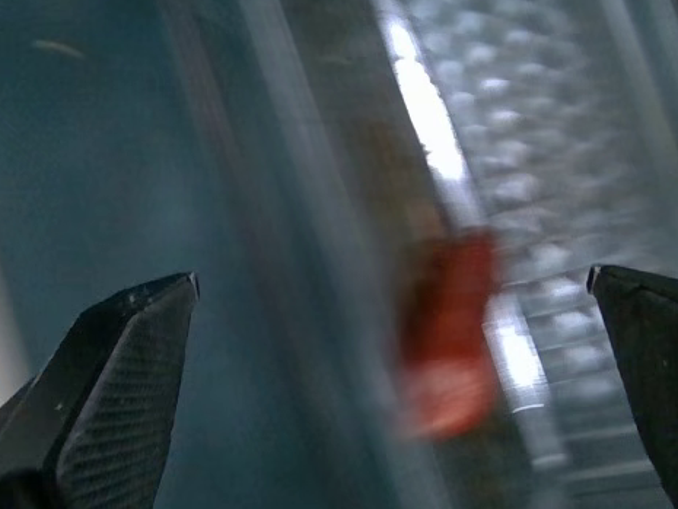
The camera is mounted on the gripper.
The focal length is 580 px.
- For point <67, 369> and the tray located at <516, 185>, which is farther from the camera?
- Checking point <67, 369> against the tray located at <516, 185>, the farther from the camera turns out to be the tray located at <516, 185>.
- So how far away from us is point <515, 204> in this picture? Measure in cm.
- Point <515, 204> sits 33.5 centimeters from the camera.
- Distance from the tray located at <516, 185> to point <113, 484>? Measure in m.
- Measured in 3D, the distance from point <113, 484> to the tray located at <516, 185> is 0.308 meters.
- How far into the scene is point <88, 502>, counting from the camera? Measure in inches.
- From the viewpoint of this photo, point <88, 502> is 2.4 inches away.
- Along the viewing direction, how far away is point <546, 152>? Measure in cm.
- In this image, the depth of point <546, 152> is roughly 33.0 centimeters.
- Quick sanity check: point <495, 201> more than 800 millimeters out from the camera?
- no
